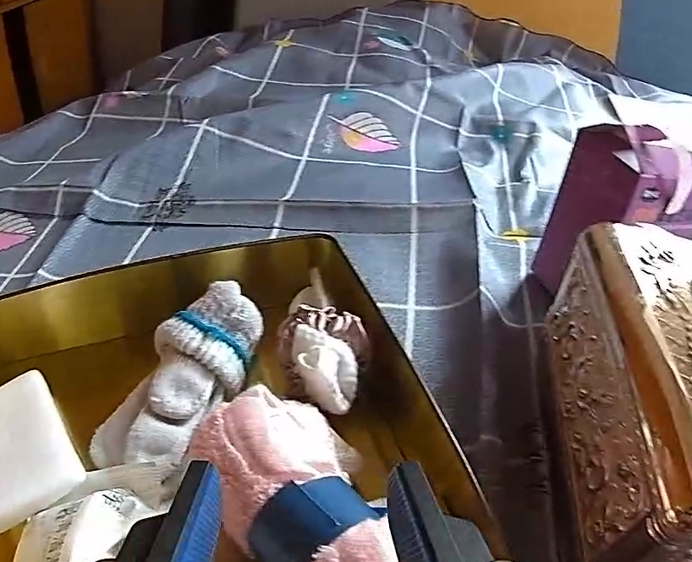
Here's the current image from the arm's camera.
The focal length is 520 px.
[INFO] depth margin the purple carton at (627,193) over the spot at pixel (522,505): 4 centimetres
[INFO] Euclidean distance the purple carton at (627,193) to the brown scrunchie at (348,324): 18 centimetres
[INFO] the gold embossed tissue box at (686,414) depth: 15 centimetres
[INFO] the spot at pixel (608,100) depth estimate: 75 centimetres
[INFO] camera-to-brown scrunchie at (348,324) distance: 25 centimetres
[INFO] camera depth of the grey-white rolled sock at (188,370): 23 centimetres
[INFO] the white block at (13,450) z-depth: 20 centimetres
